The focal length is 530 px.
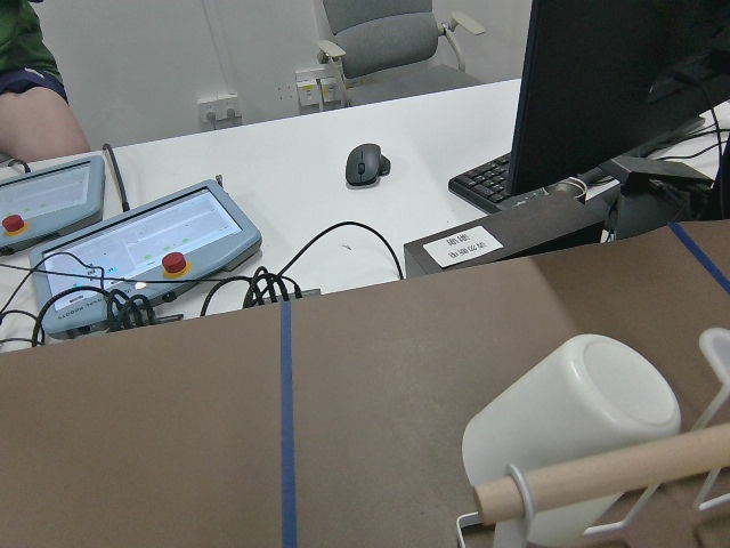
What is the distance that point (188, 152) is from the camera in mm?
1043

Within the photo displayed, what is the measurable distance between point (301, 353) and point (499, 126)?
68.2cm

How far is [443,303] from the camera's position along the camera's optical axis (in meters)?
0.497

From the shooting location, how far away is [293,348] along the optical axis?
474 millimetres

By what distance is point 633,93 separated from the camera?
0.549 metres

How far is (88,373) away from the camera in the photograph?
1.575 ft

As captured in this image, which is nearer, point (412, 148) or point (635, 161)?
point (635, 161)

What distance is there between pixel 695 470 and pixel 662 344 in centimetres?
28.0

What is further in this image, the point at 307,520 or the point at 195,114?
the point at 195,114

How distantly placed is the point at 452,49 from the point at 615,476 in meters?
2.350

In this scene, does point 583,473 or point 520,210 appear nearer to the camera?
point 583,473

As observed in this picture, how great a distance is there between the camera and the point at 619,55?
503mm

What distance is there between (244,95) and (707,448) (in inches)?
92.05

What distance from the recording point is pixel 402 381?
0.433m

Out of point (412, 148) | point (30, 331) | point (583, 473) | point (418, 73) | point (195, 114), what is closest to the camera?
point (583, 473)

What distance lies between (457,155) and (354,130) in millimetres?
230

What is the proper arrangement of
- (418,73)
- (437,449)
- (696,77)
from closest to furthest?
(437,449), (696,77), (418,73)

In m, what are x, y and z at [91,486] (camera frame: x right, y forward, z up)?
(-0.205, 0.392, -0.160)

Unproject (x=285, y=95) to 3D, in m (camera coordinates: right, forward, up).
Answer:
(-0.352, 2.302, 0.772)

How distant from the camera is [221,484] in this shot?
38.1 centimetres

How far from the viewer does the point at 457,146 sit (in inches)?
36.81

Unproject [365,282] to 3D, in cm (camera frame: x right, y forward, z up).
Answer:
(-0.1, 69.2, -1.4)

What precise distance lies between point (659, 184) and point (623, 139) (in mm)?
139
